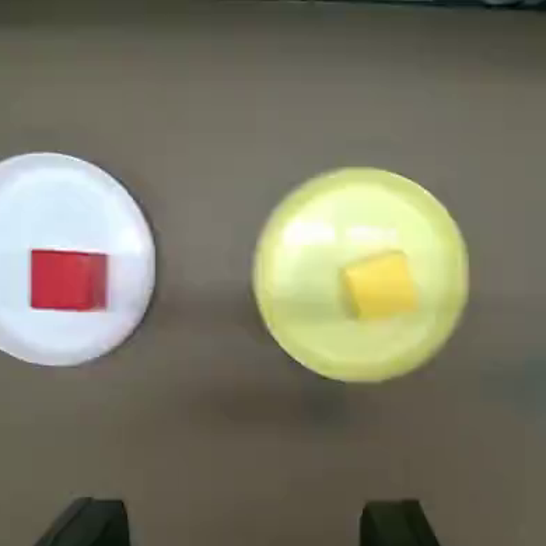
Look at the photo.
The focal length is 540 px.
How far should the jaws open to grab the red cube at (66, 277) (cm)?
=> around 5.9 centimeters
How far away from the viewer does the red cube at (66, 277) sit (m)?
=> around 0.435 meters
